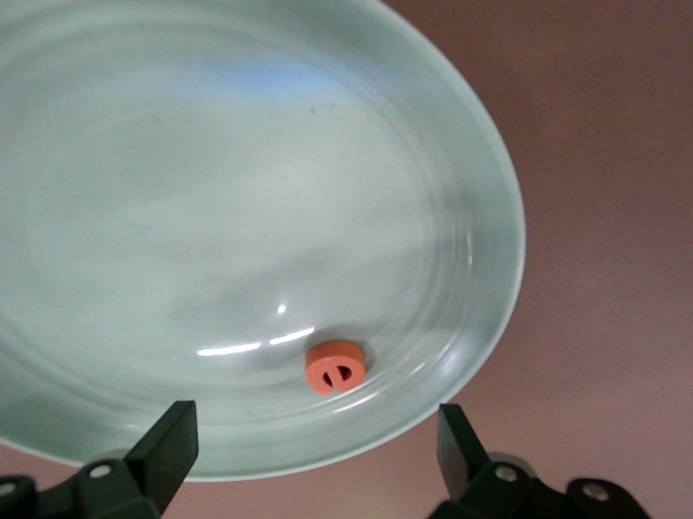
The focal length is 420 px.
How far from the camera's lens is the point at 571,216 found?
149mm

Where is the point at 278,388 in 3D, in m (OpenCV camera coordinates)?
(-0.031, 0.057, 0.185)

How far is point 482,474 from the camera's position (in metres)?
0.11

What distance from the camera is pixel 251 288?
0.495 ft

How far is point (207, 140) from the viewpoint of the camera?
11.7 centimetres

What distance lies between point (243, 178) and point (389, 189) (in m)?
0.04

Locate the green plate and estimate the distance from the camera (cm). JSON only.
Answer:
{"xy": [195, 142], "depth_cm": 11.6}

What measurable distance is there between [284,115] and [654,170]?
0.407ft

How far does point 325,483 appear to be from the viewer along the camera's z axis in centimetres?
25.7

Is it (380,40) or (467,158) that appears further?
(467,158)

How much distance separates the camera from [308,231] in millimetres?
139

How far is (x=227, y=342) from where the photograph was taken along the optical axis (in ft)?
0.55

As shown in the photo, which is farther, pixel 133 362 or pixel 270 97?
pixel 133 362

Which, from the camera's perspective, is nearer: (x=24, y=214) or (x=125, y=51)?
(x=125, y=51)

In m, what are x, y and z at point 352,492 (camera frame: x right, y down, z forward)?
(0.002, 0.149, 0.267)

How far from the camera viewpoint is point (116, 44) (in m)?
0.10

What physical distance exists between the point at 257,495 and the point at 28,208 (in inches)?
8.46

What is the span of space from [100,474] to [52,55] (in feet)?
0.34
